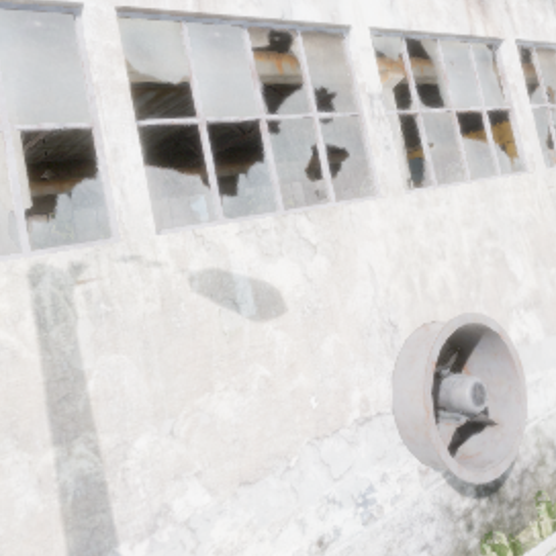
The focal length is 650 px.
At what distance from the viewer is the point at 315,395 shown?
8.37 m

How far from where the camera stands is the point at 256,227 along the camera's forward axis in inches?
316

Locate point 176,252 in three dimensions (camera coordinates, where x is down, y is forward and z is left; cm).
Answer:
(-33, 739, 110)

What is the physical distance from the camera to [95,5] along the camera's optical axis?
7002mm

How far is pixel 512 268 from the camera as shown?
1105 cm

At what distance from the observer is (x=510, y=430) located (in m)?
9.65

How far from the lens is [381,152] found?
9.43 metres

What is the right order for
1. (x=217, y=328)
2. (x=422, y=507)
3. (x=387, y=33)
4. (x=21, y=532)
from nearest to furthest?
(x=21, y=532) → (x=217, y=328) → (x=422, y=507) → (x=387, y=33)

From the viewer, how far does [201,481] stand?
7.39 metres

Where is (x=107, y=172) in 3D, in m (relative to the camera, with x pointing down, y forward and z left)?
(-1.18, 7.14, 1.83)

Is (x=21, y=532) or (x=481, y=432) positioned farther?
(x=481, y=432)

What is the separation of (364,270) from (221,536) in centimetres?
366

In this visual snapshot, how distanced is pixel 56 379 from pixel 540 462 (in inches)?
314

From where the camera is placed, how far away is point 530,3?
1241cm

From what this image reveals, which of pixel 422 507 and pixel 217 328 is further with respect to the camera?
pixel 422 507

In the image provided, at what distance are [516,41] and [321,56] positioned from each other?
390 cm

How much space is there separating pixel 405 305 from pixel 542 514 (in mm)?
3804

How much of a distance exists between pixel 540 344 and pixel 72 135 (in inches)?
653

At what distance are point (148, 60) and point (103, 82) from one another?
12.6ft

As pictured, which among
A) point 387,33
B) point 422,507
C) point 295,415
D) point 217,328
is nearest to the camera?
point 217,328

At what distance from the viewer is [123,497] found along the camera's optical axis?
6900mm

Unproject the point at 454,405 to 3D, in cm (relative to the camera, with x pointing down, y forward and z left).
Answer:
(170, 924, -247)
